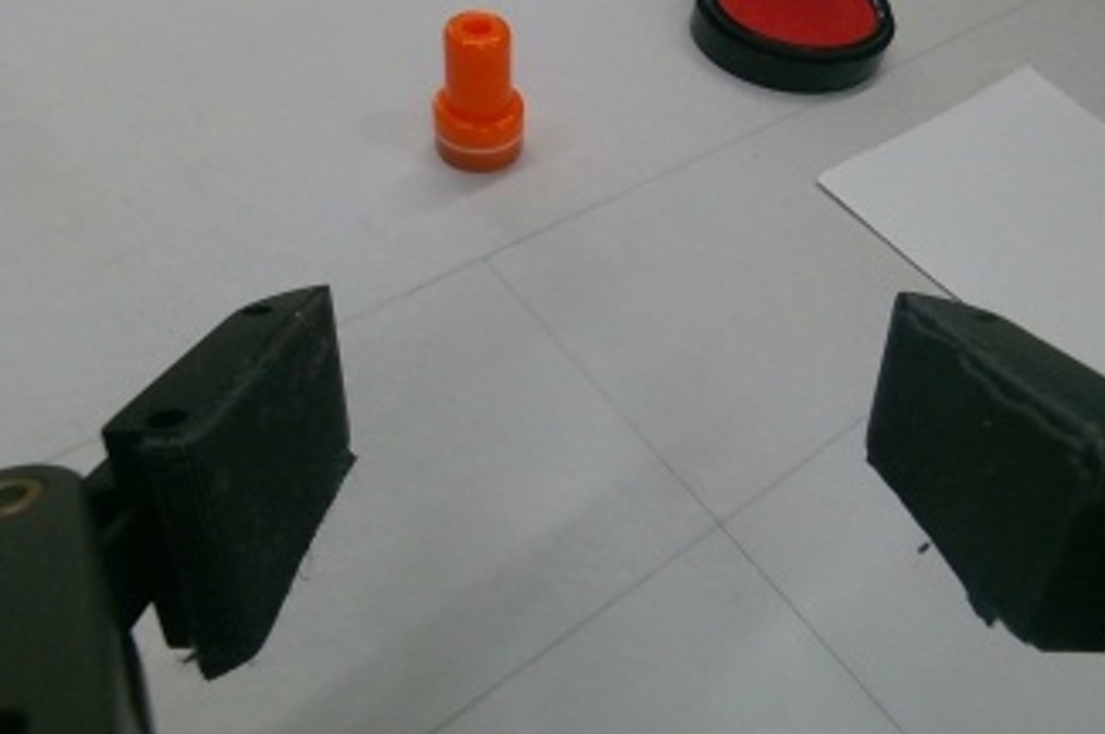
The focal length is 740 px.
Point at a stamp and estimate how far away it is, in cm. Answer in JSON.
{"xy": [477, 93], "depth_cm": 19.7}
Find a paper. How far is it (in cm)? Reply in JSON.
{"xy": [1082, 236], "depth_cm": 21.4}
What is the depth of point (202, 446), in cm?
7.1
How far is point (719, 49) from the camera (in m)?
0.244
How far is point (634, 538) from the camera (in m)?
0.153
